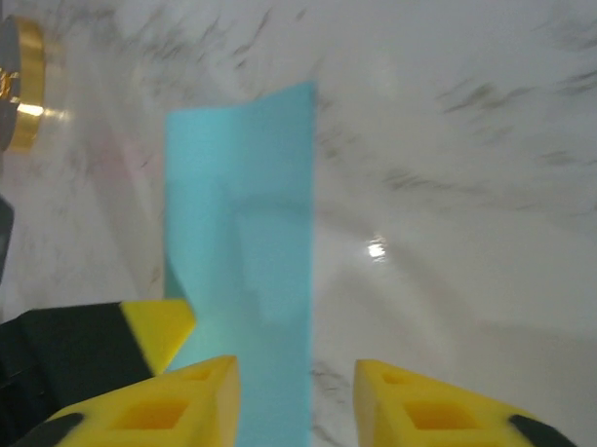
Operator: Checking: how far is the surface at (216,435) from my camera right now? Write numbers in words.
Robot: Seven centimetres
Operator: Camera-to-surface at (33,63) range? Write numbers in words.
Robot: Forty centimetres
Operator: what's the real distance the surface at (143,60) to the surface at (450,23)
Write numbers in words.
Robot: Twenty centimetres
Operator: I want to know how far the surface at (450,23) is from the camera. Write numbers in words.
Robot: Eleven centimetres
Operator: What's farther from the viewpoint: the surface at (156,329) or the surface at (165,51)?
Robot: The surface at (165,51)
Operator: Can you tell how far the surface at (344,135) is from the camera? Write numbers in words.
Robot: Fourteen centimetres
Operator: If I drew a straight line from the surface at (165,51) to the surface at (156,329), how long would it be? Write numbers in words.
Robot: Sixteen centimetres
